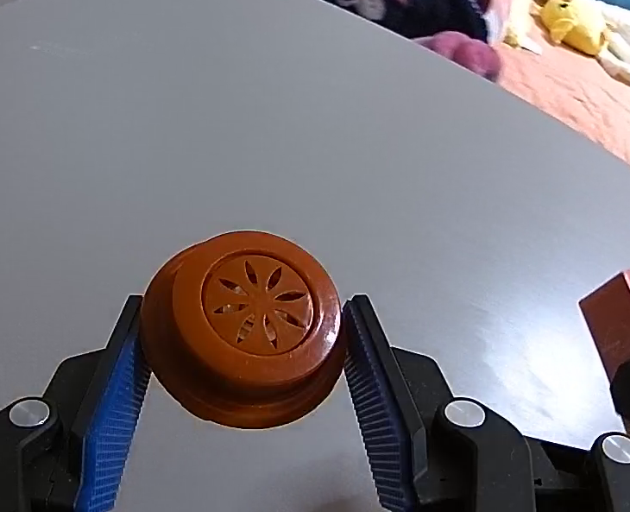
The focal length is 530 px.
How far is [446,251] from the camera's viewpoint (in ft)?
0.856

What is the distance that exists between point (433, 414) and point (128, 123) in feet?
0.754

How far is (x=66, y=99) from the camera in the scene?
259 mm

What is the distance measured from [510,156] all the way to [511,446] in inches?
11.26

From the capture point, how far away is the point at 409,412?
8.5 centimetres

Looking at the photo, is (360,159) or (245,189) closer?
(245,189)

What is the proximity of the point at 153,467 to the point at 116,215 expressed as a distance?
0.113 m

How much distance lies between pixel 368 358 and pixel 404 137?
0.761 feet

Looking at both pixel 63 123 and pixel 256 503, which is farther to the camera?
pixel 63 123

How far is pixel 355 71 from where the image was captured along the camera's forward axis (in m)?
0.344

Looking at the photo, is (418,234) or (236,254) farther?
(418,234)

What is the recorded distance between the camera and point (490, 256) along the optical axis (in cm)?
26.8

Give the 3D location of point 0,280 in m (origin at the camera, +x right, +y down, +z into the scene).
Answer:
(-0.125, 0.013, 0.187)

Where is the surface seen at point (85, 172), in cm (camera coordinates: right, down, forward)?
(-10.8, -3.8, 23.2)

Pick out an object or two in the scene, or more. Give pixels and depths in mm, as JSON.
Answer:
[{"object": "flower cut-out", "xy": [246, 325], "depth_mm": 103}]

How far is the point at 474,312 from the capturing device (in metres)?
0.242

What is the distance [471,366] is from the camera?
0.734 ft

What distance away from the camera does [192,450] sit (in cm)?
17.2
